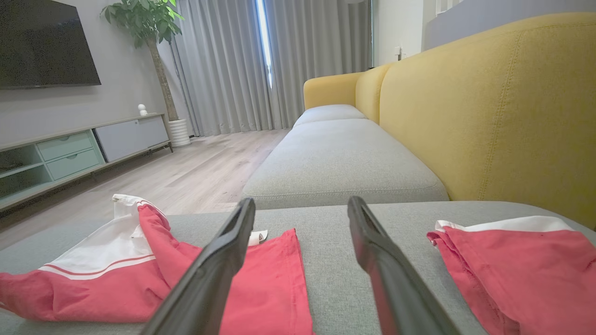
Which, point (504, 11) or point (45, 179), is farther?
point (45, 179)

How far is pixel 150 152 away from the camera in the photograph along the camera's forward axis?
9.771ft

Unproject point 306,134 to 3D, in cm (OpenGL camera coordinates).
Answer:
(3.9, 25.5, -113.8)

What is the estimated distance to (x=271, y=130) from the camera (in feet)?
12.033

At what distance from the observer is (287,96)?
351.4 cm

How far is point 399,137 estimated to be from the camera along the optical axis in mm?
1031

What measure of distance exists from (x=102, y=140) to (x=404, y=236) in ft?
8.465

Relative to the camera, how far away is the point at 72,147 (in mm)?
1780

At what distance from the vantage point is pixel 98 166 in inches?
77.76

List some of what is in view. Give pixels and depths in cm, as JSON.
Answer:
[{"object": "cloth", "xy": [516, 264], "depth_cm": 19.5}, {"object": "garment", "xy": [139, 279], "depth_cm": 25.4}]

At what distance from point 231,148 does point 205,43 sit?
185.1cm

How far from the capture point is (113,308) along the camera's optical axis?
229 millimetres

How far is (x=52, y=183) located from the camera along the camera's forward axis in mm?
1657

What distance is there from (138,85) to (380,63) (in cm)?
296.0

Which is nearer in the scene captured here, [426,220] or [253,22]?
[426,220]

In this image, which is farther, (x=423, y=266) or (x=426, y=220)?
(x=426, y=220)

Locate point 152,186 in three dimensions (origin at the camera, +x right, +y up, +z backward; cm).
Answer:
(-115.7, -0.5, -181.0)

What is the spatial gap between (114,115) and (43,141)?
1.014 m
